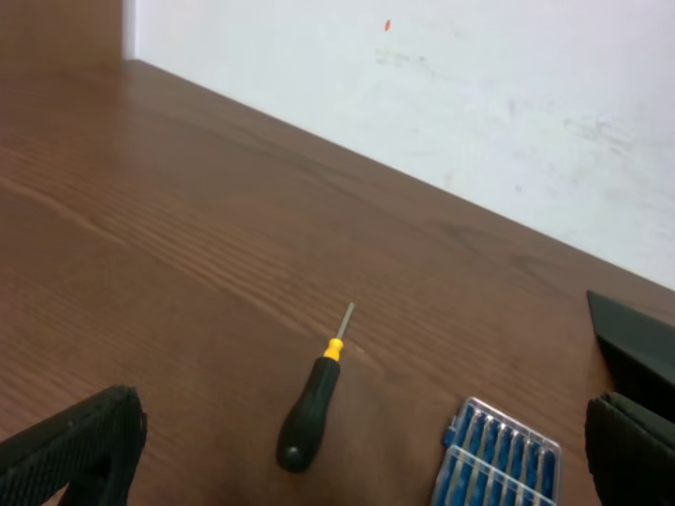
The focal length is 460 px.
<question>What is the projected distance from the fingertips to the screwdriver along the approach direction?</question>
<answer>Approx. 0.12 m.</answer>
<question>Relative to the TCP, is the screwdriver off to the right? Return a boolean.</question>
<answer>False</answer>
